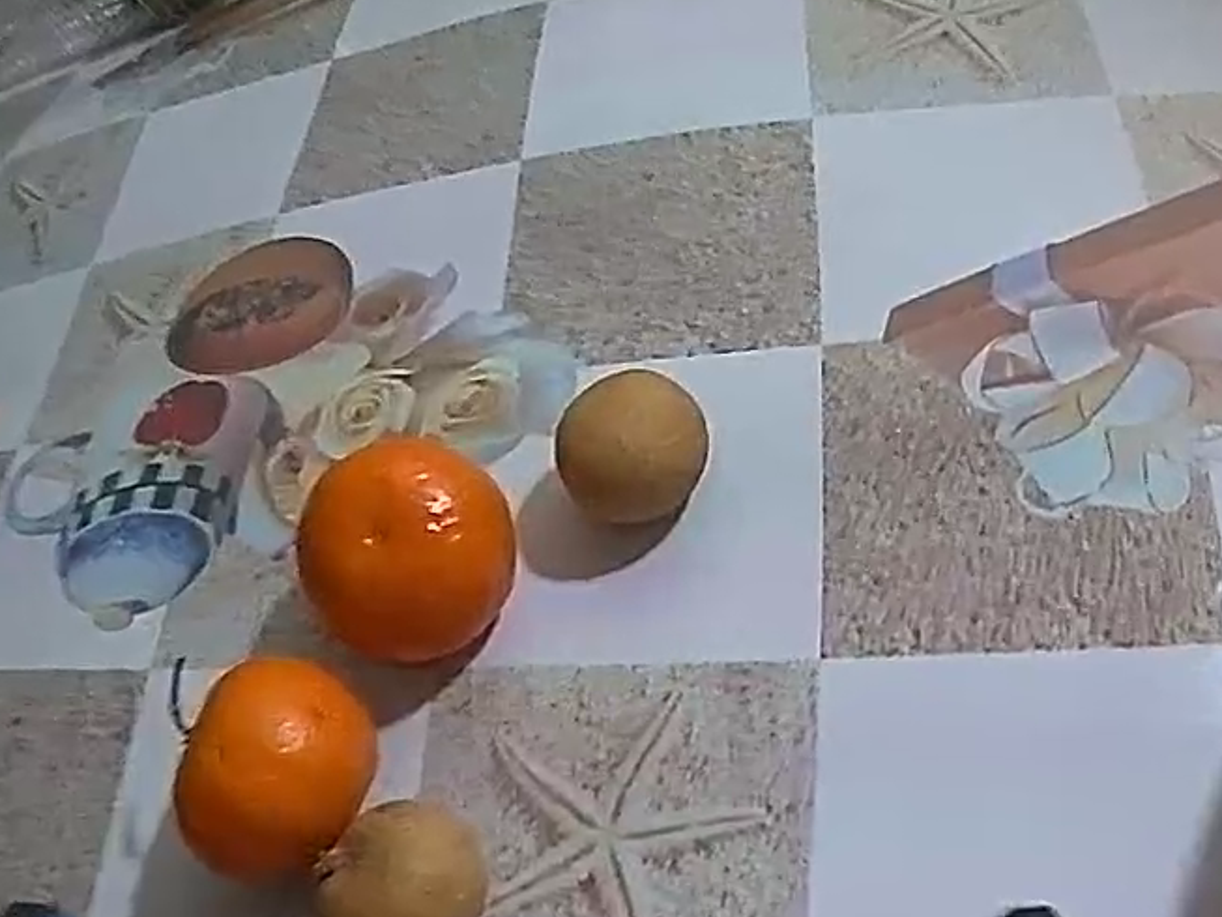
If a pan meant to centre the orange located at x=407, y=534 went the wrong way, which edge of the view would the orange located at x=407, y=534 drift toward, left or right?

left

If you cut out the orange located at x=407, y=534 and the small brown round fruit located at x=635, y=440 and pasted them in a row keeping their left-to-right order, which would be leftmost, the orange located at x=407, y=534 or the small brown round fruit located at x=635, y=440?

the orange

